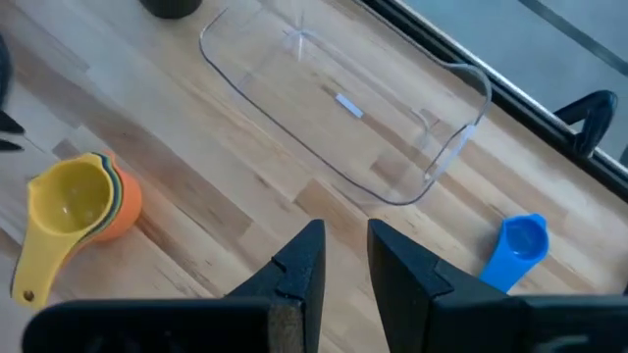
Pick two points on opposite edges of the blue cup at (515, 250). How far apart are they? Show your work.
Physical span ≈ 5.3 cm
Opposite edges: (496, 242), (540, 260)
Span in the image = √((540 - 496)² + (260 - 242)²) = 48 px
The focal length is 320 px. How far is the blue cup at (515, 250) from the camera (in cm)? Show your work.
Depth = focal length · physical span / span in the image = 320 · 5.3 / 48 = 35.3 cm
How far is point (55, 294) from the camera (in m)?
0.326
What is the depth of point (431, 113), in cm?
41.3
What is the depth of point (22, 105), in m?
0.369
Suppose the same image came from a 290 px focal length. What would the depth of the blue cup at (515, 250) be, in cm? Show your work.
Depth = focal length · physical span / span in the image = 290 · 5.3 / 48 = 32.0 cm
